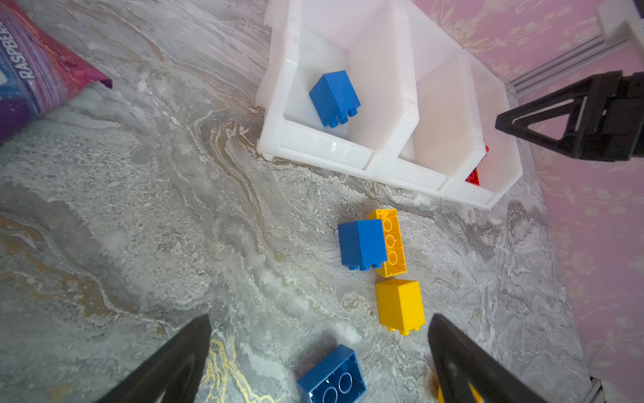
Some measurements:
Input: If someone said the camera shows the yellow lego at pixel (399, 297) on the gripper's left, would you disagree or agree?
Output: Disagree
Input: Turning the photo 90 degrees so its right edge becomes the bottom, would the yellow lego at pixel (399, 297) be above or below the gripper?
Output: Below
